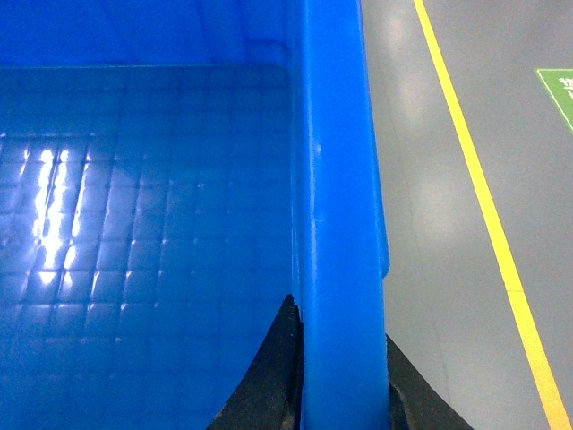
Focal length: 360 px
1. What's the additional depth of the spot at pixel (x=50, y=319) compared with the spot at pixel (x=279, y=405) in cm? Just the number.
16.6
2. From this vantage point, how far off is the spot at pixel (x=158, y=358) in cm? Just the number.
21.8
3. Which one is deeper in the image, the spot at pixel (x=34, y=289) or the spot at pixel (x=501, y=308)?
spot at pixel (x=501, y=308)
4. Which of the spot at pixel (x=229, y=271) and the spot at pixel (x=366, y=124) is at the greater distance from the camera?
spot at pixel (x=229, y=271)
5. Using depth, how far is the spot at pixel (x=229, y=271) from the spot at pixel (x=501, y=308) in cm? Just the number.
118.4
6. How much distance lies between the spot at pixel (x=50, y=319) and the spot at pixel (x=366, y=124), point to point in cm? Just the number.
24.0
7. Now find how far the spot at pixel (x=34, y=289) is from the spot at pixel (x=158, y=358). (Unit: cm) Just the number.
9.7
